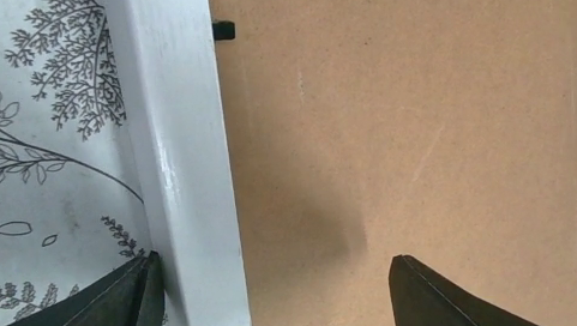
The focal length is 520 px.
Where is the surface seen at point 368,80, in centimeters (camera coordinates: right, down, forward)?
(2.4, -2.5, 15.9)

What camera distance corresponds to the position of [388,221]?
0.18 m

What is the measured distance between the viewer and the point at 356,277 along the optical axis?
175 millimetres

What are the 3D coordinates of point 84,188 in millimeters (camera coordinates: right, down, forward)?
(-54, 7, 136)

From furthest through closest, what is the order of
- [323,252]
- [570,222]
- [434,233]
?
[570,222] > [434,233] > [323,252]

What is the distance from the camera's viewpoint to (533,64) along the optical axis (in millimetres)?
190

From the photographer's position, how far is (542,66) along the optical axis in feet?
0.63

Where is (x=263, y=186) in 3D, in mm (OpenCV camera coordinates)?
(-7, 7, 150)

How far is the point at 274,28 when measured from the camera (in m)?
0.14

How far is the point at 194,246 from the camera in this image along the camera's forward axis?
13.6cm

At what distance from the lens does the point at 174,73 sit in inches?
4.87

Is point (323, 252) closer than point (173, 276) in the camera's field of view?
No

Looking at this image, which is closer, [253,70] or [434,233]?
[253,70]

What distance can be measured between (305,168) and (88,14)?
7.1cm

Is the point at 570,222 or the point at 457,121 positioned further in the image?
the point at 570,222

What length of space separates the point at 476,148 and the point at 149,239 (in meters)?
0.12

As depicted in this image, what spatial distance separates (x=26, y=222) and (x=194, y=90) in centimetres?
5.5

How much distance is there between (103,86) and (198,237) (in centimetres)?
4.6

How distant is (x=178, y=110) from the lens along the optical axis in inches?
4.95

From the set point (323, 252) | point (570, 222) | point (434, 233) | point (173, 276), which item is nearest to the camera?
point (173, 276)

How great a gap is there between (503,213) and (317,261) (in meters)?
0.09

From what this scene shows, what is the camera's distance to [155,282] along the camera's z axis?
0.14m
